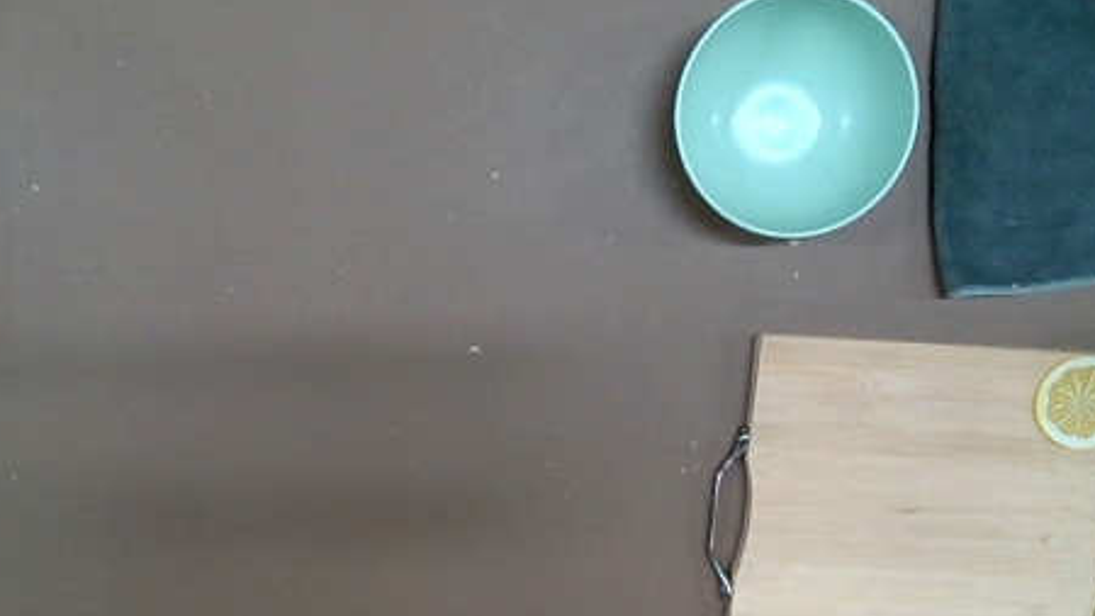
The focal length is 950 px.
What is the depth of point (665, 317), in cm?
59.0
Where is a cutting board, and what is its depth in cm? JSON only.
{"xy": [923, 556], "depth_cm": 61.0}
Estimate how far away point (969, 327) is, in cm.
58.7
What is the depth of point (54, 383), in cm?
60.9
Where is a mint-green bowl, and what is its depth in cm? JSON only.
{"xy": [799, 91], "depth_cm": 55.1}
